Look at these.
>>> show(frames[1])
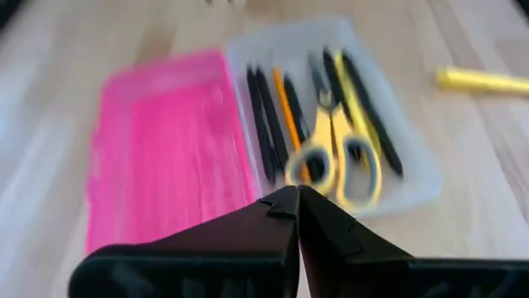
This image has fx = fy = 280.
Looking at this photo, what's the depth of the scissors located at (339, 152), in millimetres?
230 mm

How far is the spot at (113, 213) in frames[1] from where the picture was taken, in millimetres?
241 mm

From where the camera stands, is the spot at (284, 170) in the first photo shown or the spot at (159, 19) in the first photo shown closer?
The spot at (284, 170) in the first photo shown

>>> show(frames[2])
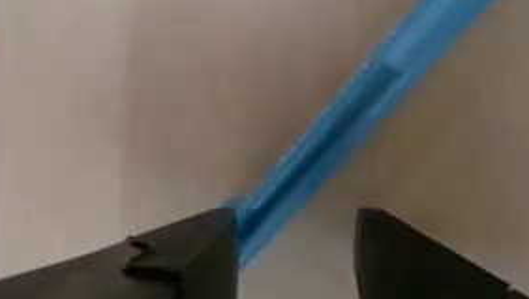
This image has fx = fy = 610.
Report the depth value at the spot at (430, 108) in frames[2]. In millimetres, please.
102 mm

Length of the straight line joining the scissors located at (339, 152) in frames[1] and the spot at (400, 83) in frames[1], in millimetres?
121 mm

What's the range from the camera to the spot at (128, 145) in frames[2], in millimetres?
114 mm

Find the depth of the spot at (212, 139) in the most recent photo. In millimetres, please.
110 mm

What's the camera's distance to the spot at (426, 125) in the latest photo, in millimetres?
103 mm

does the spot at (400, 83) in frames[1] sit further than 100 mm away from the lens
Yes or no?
Yes

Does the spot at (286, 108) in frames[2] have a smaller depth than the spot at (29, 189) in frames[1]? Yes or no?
Yes

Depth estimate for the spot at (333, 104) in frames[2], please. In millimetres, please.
103 mm

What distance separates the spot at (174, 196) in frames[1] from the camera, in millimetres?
251 mm

